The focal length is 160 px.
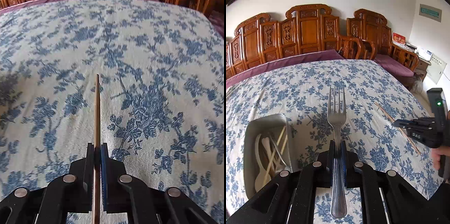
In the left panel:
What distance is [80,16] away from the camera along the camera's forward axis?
0.345m

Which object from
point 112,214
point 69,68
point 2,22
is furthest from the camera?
point 2,22

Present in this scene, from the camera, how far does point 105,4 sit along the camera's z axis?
39.9cm

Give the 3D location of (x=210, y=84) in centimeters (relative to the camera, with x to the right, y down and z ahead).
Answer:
(16.1, -4.3, 21.2)

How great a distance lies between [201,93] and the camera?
20.2 cm

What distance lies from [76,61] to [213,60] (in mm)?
261

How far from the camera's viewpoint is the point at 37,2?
33.11 inches

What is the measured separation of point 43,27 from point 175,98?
0.347 m

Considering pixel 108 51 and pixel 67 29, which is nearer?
pixel 108 51

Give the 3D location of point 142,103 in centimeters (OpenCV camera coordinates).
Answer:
(3.8, -1.0, 19.2)

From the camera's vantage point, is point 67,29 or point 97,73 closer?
point 97,73

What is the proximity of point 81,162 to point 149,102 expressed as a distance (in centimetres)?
12.7

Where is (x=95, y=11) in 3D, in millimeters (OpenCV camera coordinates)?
(-38, -277, 362)

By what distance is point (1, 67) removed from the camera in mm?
245

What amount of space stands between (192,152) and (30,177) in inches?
7.13

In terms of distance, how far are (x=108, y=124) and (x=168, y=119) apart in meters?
0.073

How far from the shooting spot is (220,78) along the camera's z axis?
22.1cm

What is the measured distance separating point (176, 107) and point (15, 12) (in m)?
0.683

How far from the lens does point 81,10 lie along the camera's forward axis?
37.4cm

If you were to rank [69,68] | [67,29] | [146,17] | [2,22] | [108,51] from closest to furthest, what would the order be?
[69,68] → [108,51] → [67,29] → [146,17] → [2,22]

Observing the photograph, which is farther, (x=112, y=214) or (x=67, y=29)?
(x=67, y=29)

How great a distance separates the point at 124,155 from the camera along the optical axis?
0.156 metres

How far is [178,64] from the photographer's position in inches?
9.26
